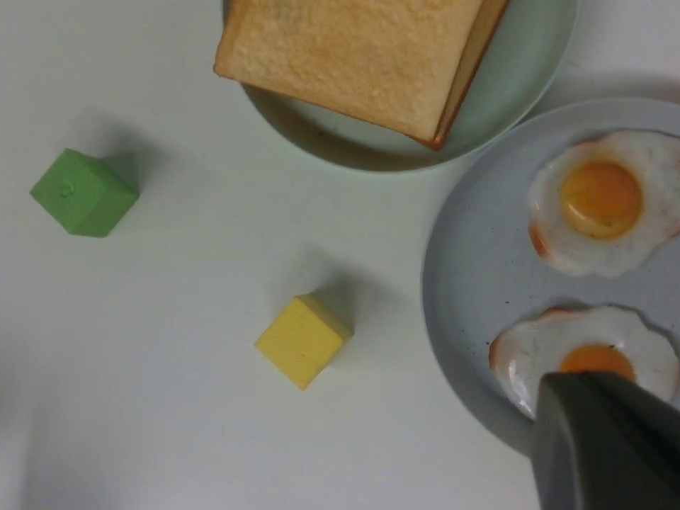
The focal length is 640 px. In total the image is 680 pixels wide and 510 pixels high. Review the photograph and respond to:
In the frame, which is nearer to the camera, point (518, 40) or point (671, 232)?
point (671, 232)

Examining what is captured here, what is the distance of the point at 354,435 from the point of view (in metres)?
0.354

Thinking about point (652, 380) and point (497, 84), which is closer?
point (652, 380)

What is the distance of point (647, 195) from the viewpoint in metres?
0.327

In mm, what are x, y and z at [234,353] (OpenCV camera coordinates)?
(-60, 57, 366)

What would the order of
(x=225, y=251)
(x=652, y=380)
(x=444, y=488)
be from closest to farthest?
(x=652, y=380) → (x=444, y=488) → (x=225, y=251)

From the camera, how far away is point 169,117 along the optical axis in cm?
37.9

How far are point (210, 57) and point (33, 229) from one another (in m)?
0.149

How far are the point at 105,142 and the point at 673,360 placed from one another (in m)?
0.334

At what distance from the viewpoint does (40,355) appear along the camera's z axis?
0.385 m

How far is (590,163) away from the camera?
1.089 feet

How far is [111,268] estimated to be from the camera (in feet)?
1.247

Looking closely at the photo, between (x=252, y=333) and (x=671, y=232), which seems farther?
(x=252, y=333)

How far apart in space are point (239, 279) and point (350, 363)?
0.079 metres

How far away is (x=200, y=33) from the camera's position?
0.378m

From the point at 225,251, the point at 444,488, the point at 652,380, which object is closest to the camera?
the point at 652,380

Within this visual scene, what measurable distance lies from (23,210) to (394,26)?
9.72 inches

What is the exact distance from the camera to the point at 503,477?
341mm

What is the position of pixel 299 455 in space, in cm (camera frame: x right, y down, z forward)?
(-2.3, 11.3, 35.8)

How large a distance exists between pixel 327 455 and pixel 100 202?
187mm

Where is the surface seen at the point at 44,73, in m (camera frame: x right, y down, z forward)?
(-0.181, -0.111, 0.393)

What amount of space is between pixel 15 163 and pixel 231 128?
0.455 feet

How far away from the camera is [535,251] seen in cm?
33.6
